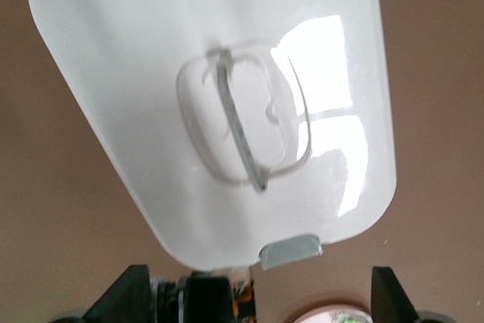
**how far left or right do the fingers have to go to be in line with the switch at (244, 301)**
Just about 17 mm to the left.

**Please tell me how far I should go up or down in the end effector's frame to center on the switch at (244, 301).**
It's 53 mm down.

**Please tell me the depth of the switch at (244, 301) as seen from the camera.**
Roughly 258 mm.

